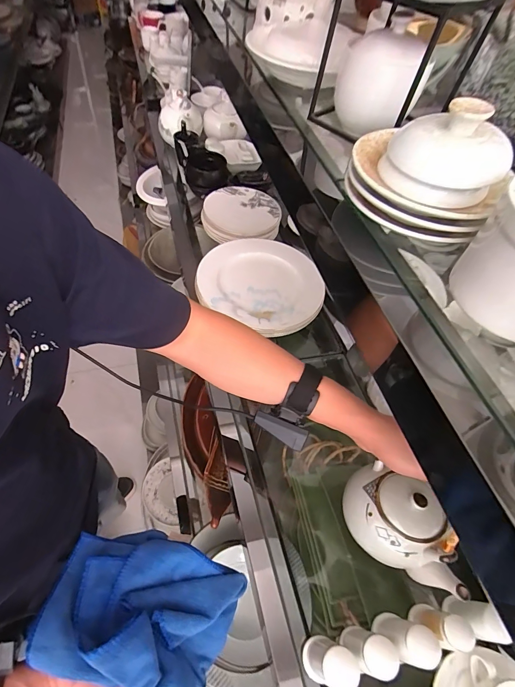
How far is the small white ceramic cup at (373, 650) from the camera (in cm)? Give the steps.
Edges: (339, 638), (400, 669)
Real size: about 8.2 cm
Size in the image = sqrt((400 - 339)^2 + (669 - 638)^2) = 68 px
Focal length: about 340 px
Depth = focal length * real size / size in the image = 340 * 8.2 / 68 = 41.0 cm
